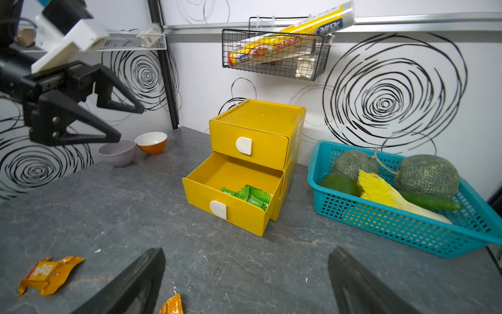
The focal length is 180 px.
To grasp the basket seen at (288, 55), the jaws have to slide right.
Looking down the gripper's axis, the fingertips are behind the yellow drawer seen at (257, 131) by 28.1 cm.
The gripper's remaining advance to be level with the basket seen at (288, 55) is 42.2 cm.
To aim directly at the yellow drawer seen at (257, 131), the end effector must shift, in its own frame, down.
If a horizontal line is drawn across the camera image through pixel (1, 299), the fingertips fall above it.
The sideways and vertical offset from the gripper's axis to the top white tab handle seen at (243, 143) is 0.9 cm to the left and 5.7 cm down.
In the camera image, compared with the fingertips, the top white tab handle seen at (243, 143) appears higher.
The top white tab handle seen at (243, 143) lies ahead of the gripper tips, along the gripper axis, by 28.6 cm.
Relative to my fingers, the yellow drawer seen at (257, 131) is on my right.
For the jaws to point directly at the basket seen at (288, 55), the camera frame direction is up.
